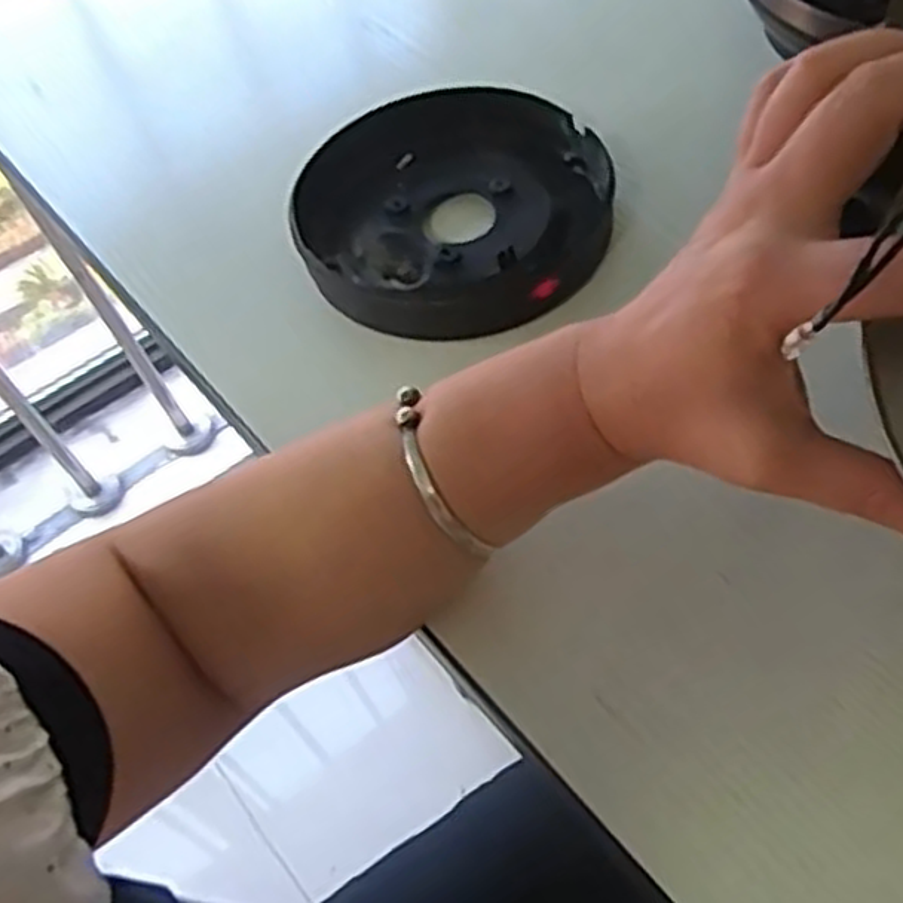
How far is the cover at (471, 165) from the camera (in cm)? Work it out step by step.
Opposite edges: (288, 213), (612, 213)
True size ≈ 16.1 cm
Apparent size = 612 - 288 = 324 px
Focal length ≈ 970 px
Distance from the camera = focal length × true size / apparent size = 970 × 16.1 / 324 = 48.2 cm
